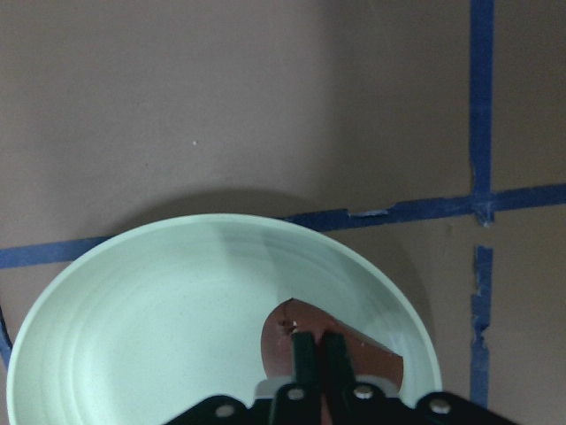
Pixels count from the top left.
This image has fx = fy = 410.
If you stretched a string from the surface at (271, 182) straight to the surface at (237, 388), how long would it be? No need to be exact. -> It's about 0.11 meters.
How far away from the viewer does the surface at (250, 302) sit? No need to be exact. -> Roughly 0.20 meters from the viewpoint.
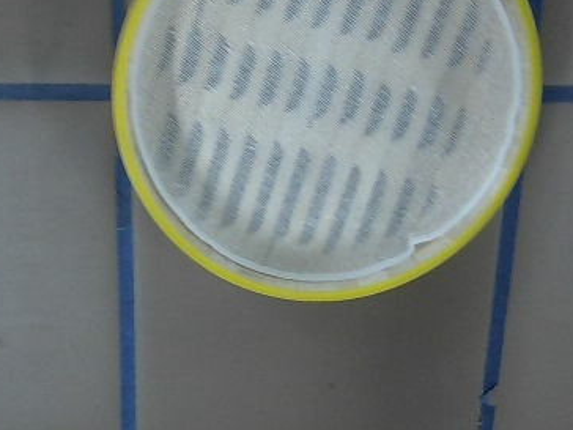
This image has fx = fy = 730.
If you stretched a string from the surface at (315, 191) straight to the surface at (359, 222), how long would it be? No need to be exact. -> It's about 0.03 meters.
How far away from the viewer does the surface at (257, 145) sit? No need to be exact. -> Roughly 0.42 meters from the viewpoint.
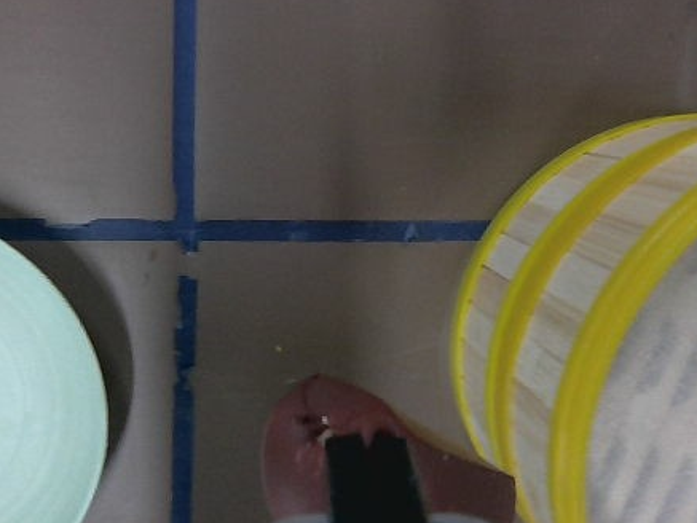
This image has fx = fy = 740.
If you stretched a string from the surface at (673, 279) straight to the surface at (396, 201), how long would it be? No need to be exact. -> It's about 0.13 meters.
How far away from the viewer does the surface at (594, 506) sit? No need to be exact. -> Roughly 0.30 meters from the viewpoint.
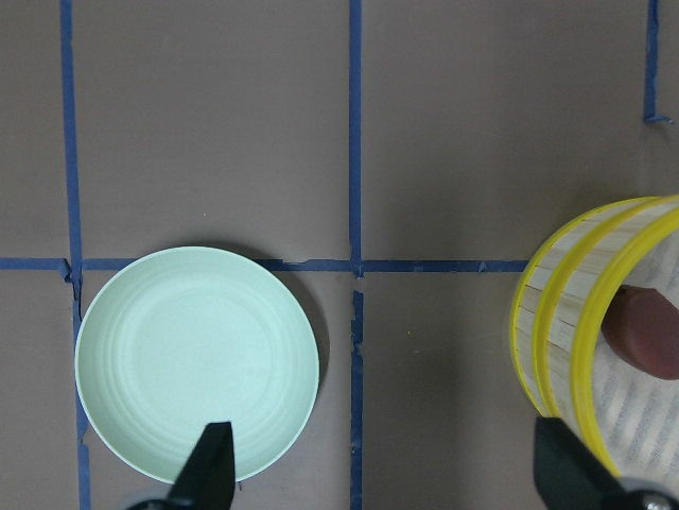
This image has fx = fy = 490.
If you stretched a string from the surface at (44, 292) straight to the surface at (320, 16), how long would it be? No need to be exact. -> It's about 0.34 meters.
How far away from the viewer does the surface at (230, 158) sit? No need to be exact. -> Roughly 0.42 meters from the viewpoint.
